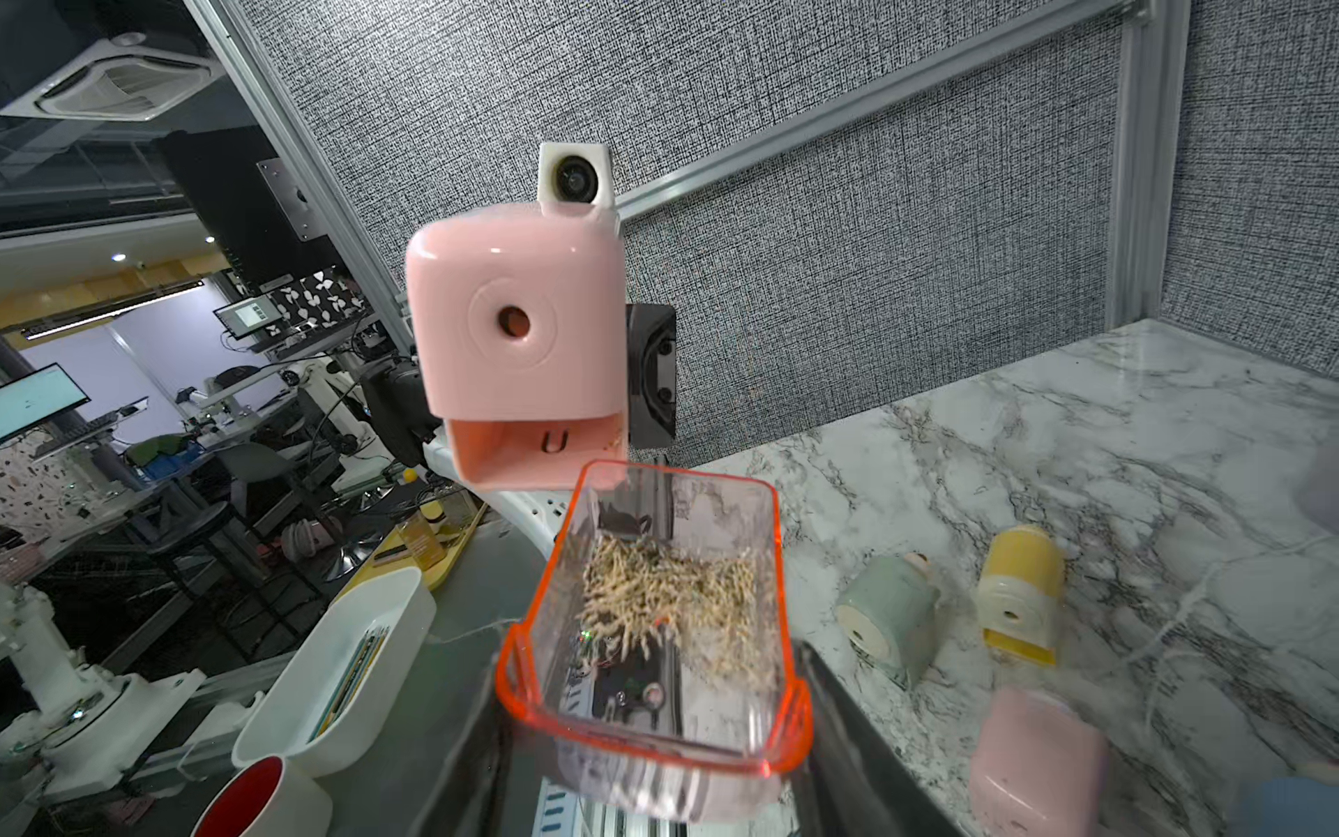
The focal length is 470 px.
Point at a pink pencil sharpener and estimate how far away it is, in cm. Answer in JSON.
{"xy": [513, 271], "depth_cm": 11.1}
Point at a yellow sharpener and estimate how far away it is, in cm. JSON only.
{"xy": [1020, 588], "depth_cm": 34.3}
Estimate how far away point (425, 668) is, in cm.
62.7
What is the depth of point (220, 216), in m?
0.674
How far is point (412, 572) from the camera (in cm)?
70.9
